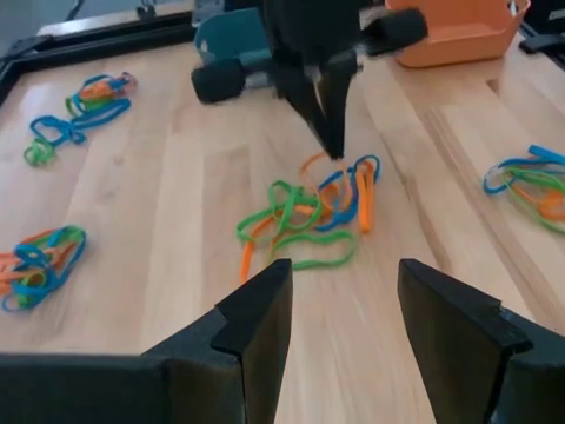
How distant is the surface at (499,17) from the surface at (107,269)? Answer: Approx. 531 mm.
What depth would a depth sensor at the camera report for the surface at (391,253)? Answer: Approx. 300 mm.
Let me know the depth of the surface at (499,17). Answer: Approx. 460 mm.
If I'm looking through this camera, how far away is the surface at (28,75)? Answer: Approx. 616 mm.
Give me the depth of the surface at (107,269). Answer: Approx. 341 mm.
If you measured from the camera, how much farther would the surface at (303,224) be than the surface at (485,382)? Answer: Approx. 270 mm.
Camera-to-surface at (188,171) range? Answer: Approx. 407 mm.
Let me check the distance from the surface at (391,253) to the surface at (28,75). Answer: Approx. 621 mm.
